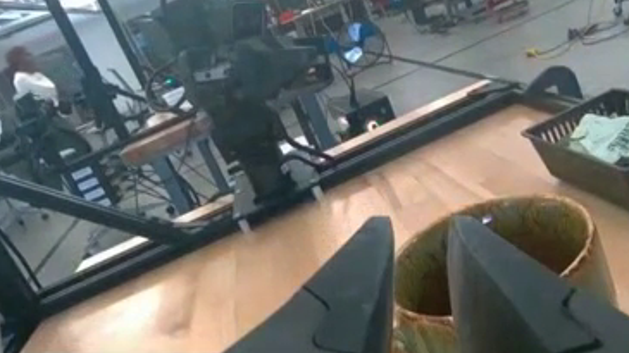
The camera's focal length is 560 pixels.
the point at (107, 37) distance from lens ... 3.267 meters
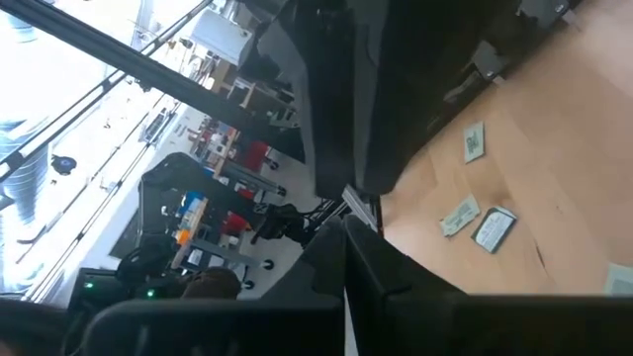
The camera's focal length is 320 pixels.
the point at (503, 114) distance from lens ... 0.454 meters
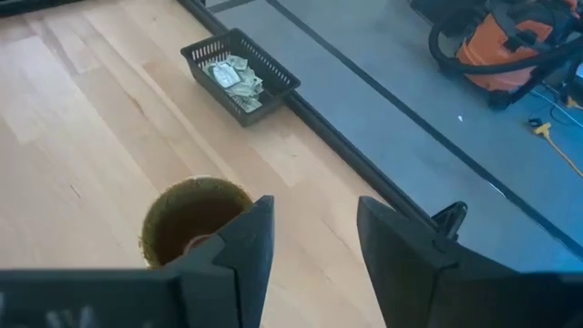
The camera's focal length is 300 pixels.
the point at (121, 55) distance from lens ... 0.477 meters
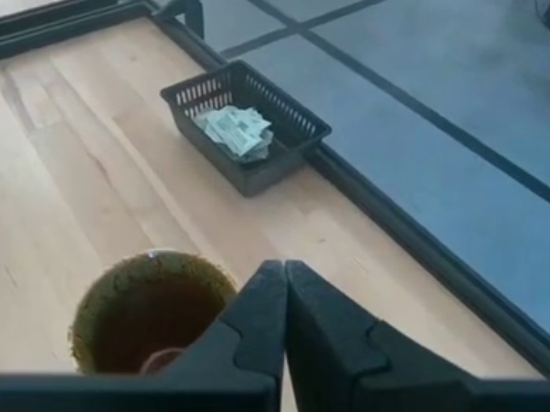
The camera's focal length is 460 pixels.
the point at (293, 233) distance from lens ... 0.447 meters
